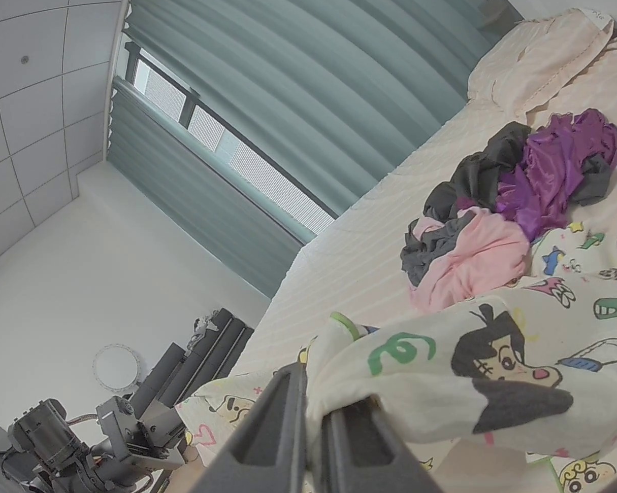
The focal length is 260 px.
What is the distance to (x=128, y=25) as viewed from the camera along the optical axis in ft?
5.07

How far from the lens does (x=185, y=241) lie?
3.02m

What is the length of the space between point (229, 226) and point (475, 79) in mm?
2438

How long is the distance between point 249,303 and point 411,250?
2833mm

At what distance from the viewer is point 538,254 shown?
0.30 meters

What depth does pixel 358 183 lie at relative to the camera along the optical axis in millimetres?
1845

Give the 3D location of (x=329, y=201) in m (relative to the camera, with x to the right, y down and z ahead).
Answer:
(0.168, -0.357, 2.045)

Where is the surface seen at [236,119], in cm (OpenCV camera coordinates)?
(-56.0, -97.8, 185.3)

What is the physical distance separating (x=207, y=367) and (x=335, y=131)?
8.130ft

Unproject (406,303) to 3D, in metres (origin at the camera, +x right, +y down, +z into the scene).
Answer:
(0.215, 0.128, 0.558)

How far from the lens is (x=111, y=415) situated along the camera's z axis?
0.19 m

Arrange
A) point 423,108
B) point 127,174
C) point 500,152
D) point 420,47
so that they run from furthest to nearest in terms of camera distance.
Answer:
point 127,174 → point 423,108 → point 420,47 → point 500,152

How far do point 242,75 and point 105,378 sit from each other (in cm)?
307.1

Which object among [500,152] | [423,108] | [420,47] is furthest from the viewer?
[423,108]

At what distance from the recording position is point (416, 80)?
1280 mm

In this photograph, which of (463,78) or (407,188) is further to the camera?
(463,78)

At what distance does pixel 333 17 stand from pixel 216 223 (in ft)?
7.25

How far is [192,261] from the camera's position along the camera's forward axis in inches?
117.00

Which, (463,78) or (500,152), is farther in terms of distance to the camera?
(463,78)

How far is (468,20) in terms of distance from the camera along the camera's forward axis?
1.00 metres

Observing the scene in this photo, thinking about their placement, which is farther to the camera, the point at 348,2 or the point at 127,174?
the point at 127,174

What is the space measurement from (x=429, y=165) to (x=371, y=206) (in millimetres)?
382

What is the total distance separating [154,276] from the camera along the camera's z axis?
9.302ft
